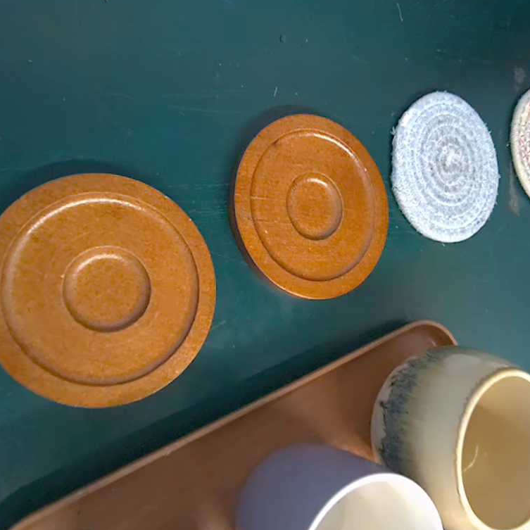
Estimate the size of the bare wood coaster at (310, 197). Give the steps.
Real size ≈ 10.7 cm
Edge pixels: (310, 115), (310, 298)
Size in pixels = 298 − 115 = 183 px
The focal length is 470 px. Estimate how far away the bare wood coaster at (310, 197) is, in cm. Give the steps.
Distance from the camera = focal length × real size / size in pixels = 470 × 10.7 / 183 = 27.5 cm
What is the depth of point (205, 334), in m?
0.26
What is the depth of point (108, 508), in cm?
23.8
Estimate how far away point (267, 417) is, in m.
0.28
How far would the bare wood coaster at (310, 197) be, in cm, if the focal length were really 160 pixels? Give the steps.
Distance from the camera = focal length × real size / size in pixels = 160 × 10.7 / 183 = 9.4 cm
